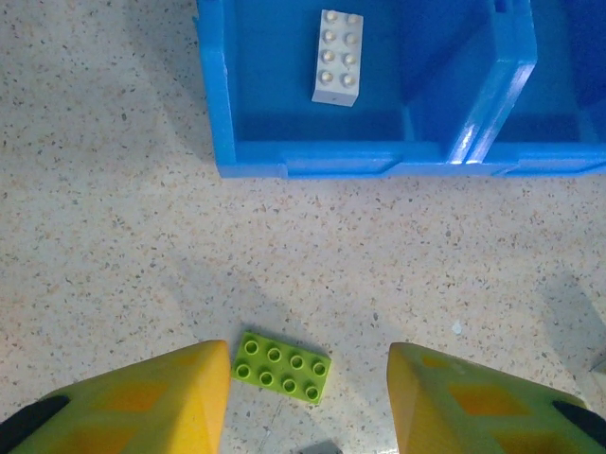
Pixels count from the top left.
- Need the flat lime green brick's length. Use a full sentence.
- In the real world, the longest dimension of the flat lime green brick is about 0.063 meters.
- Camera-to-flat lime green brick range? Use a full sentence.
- The flat lime green brick lies at roughly 0.247 meters from the camera.
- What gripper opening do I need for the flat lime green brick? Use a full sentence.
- The width of the flat lime green brick is 0.032 meters.
